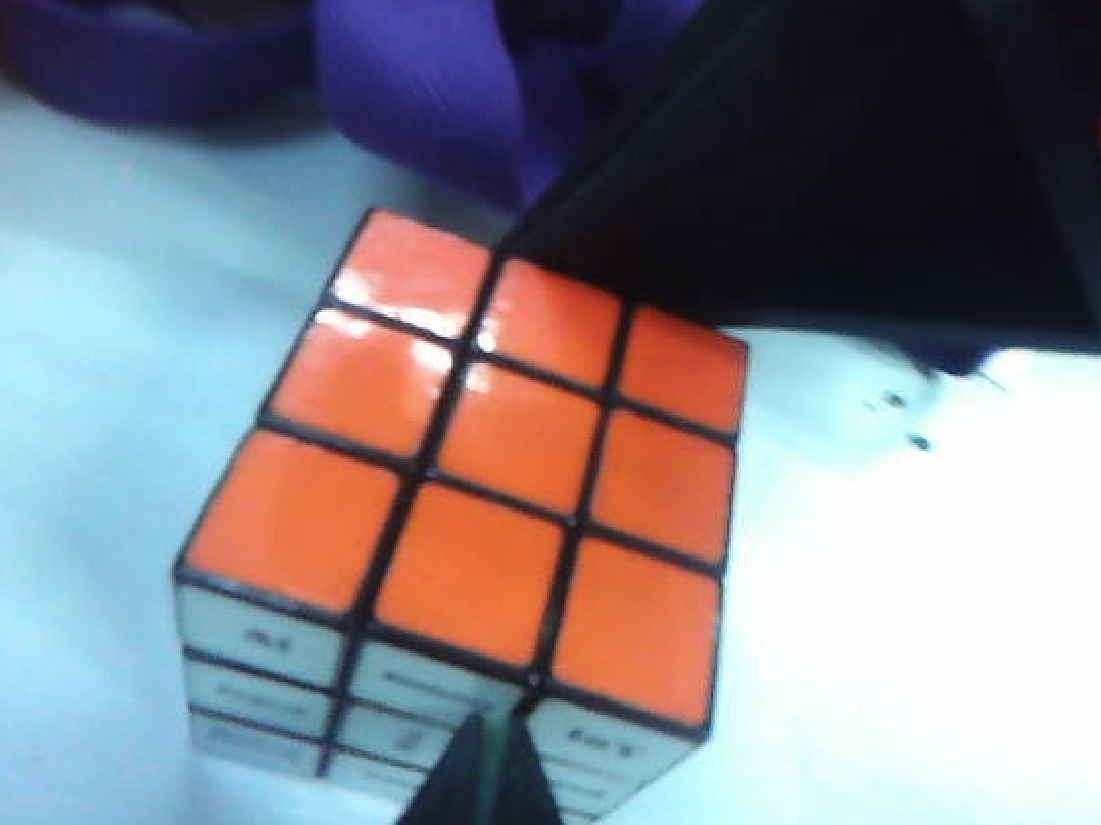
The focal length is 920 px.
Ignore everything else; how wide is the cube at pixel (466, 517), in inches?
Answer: About 2.1in
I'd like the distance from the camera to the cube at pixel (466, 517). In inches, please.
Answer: About 3.9in
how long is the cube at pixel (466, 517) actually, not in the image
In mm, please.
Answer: About 76mm
